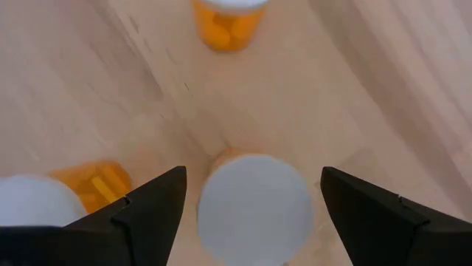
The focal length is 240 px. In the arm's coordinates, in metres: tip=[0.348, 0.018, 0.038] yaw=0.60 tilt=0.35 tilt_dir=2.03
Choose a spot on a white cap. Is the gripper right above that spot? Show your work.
White cap: pixel (254, 206)
Going straight down, the gripper lands at: (256, 175)
Gap right in the picture ≈ -0.003 m
Gap up in the picture ≈ -0.009 m
Picture right, in the arm's axes = (cos(yaw), sin(yaw)) = (cos(0.60), sin(0.60)) = (0.825, 0.565)
Picture up, in the arm's axes = (-sin(yaw), cos(yaw)) = (-0.565, 0.825)
Move = gap right × picture right + gap up × picture up = -0.003 × (0.825, 0.565) + (-0.009) × (-0.565, 0.825) = (0.003, -0.009) m
Goal = tip + move = (0.348, 0.018) + (0.003, -0.009) = (0.351, 0.009) m
Length of the move = √(0.003² + (-0.009)²) = 0.009 m
Lined up (within 0.02 m)? 0.009 < 0.02, so yes
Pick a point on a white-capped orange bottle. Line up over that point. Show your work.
White-capped orange bottle: pixel (228, 37)
Going straight down, the gripper lands at: (256, 175)
Gap right in the picture ≈ -0.012 m
Gap up in the picture ≈ 0.075 m
Picture right, in the arm's axes = (cos(yaw), sin(yaw)) = (cos(0.60), sin(0.60)) = (0.825, 0.565)
Picture up, in the arm's axes = (-sin(yaw), cos(yaw)) = (-0.565, 0.825)
Move = gap right × picture right + gap up × picture up = -0.012 × (0.825, 0.565) + 0.075 × (-0.565, 0.825) = (-0.052, 0.055) m
Goal = tip + move = (0.348, 0.018) + (-0.052, 0.055) = (0.296, 0.073) m
Length of the move = √((-0.052)² + 0.055²) = 0.076 m
Lined up already (within 0.02 m)? 0.076 ≥ 0.02, so no
